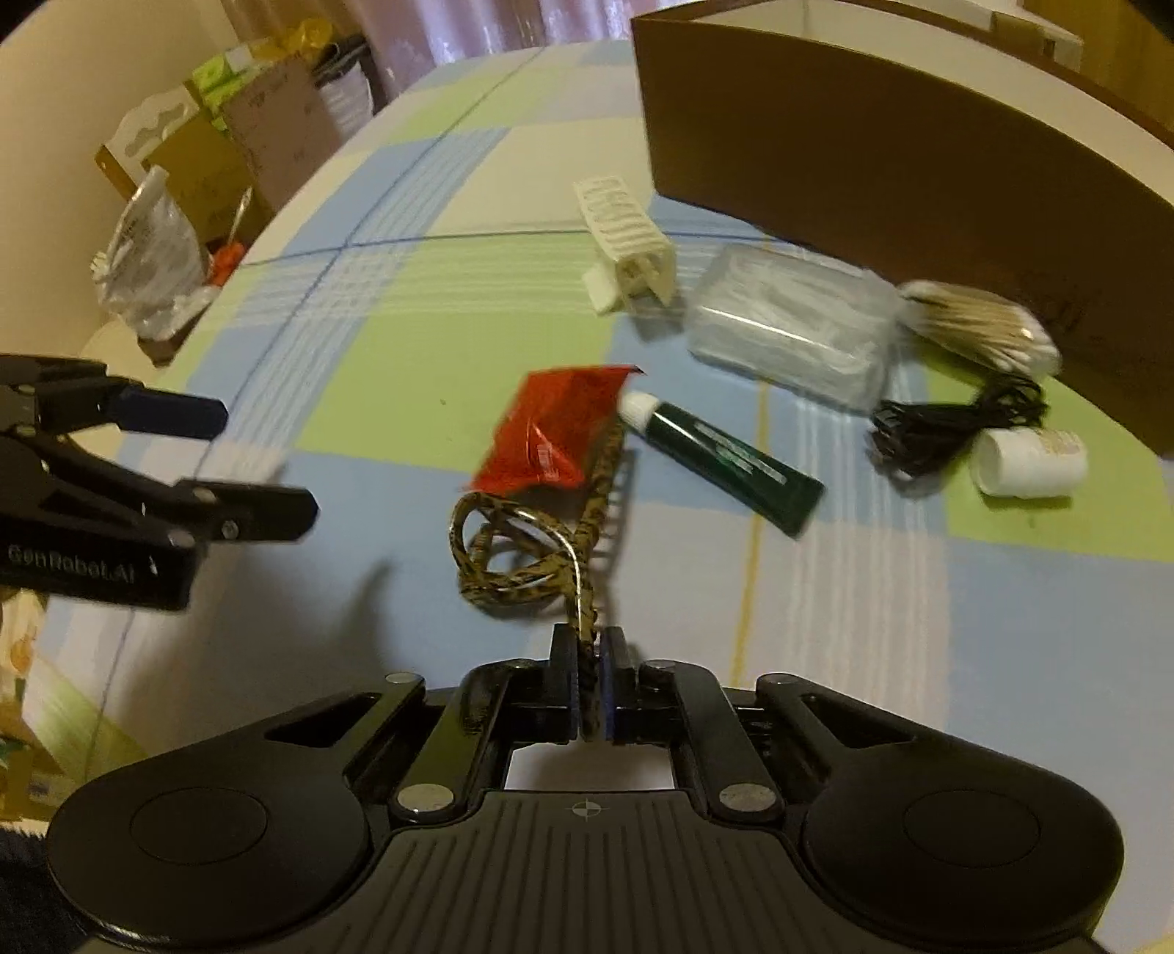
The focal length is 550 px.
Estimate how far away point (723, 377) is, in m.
0.223
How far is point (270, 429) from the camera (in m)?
0.260
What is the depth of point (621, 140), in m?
0.346
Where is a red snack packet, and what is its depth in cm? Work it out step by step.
Position in the image: (552, 425)
Opposite edges: (510, 406), (593, 447)
Span in the image = sqrt((593 - 510)**2 + (447 - 406)**2) = 93 px
Actual span ~ 3.5 cm
Distance = focal length * actual span / span in the image = 550 * 3.5 / 93 = 20.7 cm
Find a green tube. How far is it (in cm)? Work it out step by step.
Position in the image: (772, 488)
Opposite edges: (619, 403), (811, 512)
Span in the image = sqrt((811 - 619)**2 + (512 - 403)**2) = 221 px
Actual span ~ 8.2 cm
Distance = focal length * actual span / span in the image = 550 * 8.2 / 221 = 20.4 cm
